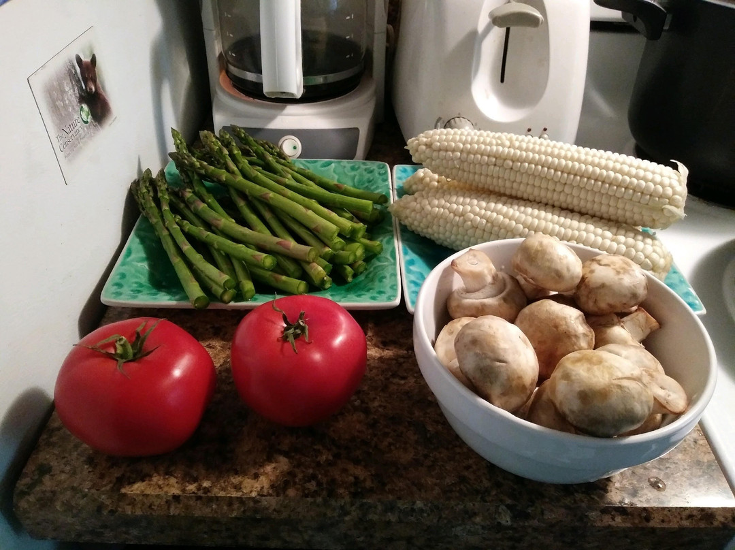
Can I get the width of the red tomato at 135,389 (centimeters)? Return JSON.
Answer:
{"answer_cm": 8.6}
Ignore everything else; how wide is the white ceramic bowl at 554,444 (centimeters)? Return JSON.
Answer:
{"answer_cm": 14.9}
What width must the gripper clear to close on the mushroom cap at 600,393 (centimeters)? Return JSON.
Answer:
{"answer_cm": 5.1}
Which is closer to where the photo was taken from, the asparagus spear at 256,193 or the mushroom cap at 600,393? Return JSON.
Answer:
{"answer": "mushroom cap"}
